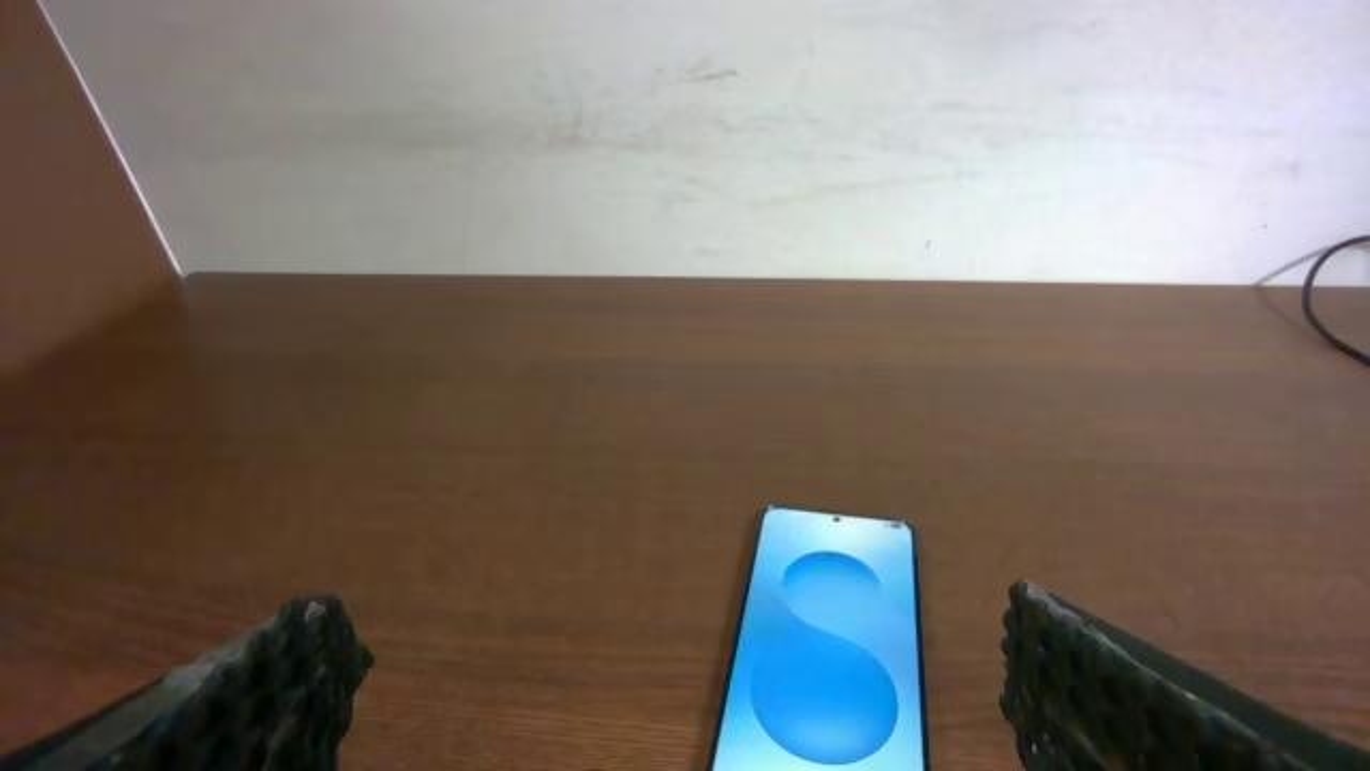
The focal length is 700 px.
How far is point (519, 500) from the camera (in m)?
0.368
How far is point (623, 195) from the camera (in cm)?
59.0
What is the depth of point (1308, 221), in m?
0.540
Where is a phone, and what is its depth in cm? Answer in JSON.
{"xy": [825, 709], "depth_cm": 25.4}
